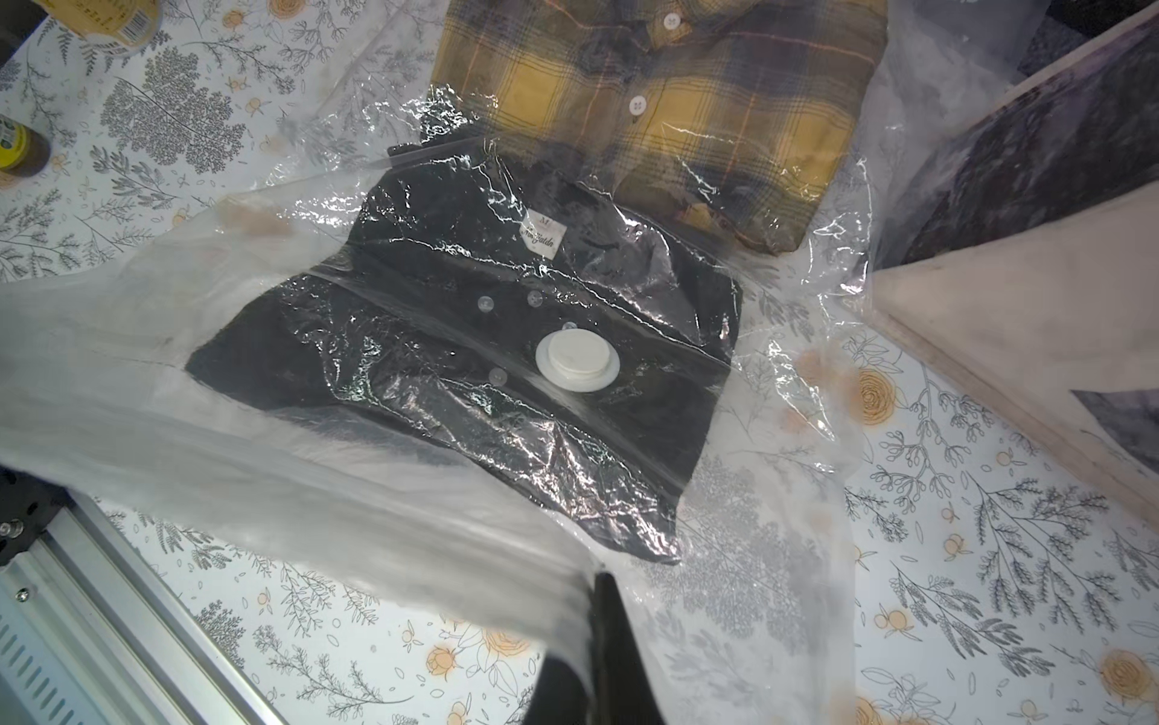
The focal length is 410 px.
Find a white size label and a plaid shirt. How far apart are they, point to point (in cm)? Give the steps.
White size label: pixel (541, 232), depth ≈ 29.9 cm
Plaid shirt: pixel (690, 104), depth ≈ 28.4 cm
Offset across the image ≈ 13.2 cm
Depth offset = 29.9 − 28.4 = 1.5 cm
Straight-line distance = √(offset across the image² + depth offset²) = √(13.2² + 1.5²) = 13.3 cm
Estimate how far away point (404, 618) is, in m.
0.300
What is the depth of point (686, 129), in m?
0.284
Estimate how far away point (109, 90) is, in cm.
39.1
